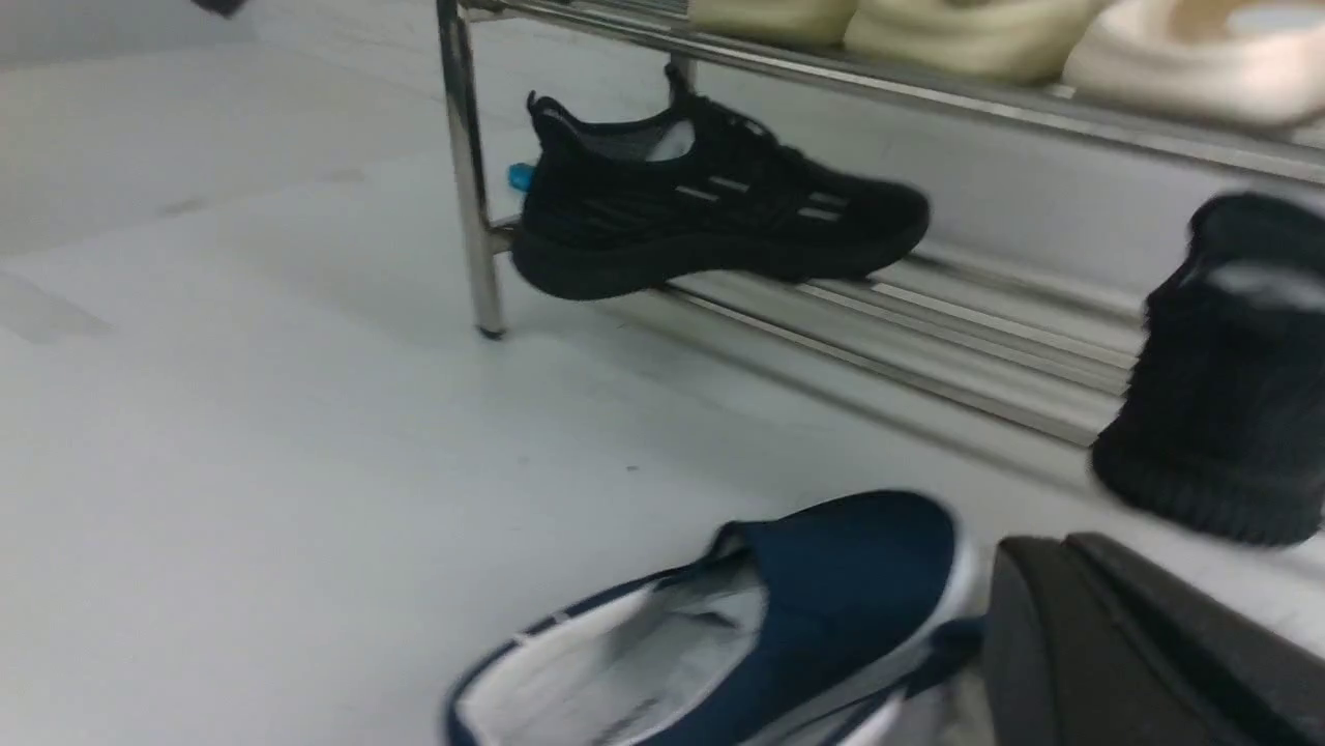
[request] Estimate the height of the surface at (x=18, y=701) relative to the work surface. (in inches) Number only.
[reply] 0.0
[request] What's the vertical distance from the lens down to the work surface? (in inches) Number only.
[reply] 12.5
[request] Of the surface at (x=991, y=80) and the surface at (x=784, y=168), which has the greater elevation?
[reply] surface at (x=991, y=80)
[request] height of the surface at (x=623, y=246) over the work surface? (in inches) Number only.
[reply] 4.5
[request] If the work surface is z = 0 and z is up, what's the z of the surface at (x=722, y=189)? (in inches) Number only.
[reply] 5.4
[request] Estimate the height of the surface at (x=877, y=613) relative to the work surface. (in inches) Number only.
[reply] 2.3
